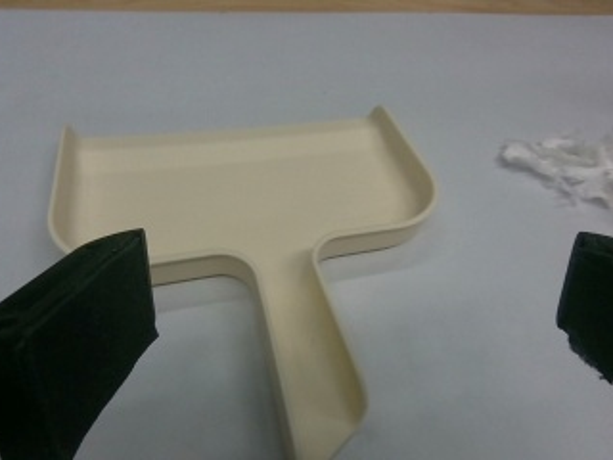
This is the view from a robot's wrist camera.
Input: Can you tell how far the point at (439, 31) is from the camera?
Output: Its depth is about 376 mm.
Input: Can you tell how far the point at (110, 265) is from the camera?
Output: Its depth is about 74 mm.
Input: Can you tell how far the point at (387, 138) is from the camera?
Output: Its depth is about 241 mm.
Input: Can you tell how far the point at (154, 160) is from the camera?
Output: Its depth is about 220 mm.
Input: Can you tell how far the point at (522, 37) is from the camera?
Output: Its depth is about 390 mm.
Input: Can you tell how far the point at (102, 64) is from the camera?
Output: Its depth is about 279 mm.
